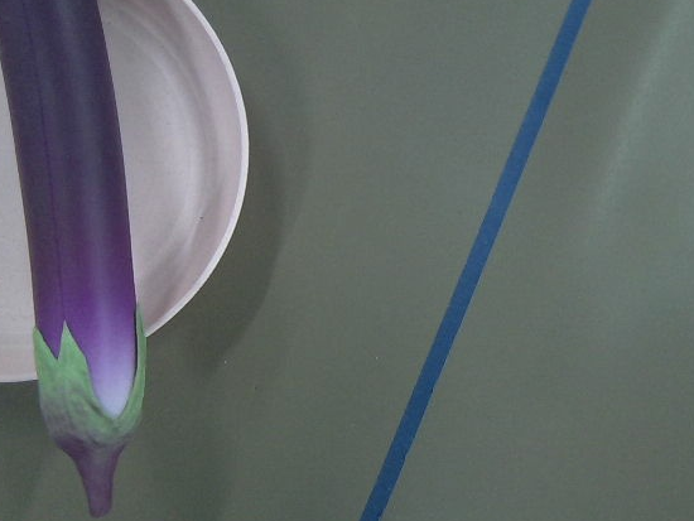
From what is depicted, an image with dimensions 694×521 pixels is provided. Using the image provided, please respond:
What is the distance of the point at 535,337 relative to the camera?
311 mm

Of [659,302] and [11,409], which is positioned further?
[659,302]

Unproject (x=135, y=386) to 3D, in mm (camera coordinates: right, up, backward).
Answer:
(-81, -48, -225)

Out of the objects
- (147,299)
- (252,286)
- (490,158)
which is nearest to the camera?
(147,299)

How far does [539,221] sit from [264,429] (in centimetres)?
18.1

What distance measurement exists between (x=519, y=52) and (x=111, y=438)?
273 mm

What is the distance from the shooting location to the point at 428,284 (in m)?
0.304

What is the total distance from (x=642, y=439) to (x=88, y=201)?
0.303m

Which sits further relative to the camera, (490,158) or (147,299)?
(490,158)

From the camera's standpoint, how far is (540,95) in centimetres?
31.8

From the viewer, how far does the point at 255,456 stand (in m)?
0.288

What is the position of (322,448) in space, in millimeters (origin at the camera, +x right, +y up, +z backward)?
(-12, -95, -293)

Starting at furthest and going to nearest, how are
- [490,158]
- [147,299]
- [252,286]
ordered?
[490,158]
[252,286]
[147,299]

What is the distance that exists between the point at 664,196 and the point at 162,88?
0.900 feet

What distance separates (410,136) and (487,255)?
0.075 metres

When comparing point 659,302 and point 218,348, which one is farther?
point 659,302

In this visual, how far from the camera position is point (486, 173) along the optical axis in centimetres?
31.2

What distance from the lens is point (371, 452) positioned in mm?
296

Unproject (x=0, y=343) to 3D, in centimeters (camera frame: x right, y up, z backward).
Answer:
(-15.1, -3.7, -25.9)

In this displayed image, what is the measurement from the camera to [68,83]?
0.224 metres

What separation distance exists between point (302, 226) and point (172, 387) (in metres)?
0.101

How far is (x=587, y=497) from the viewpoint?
312 millimetres

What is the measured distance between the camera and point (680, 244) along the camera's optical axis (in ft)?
1.072
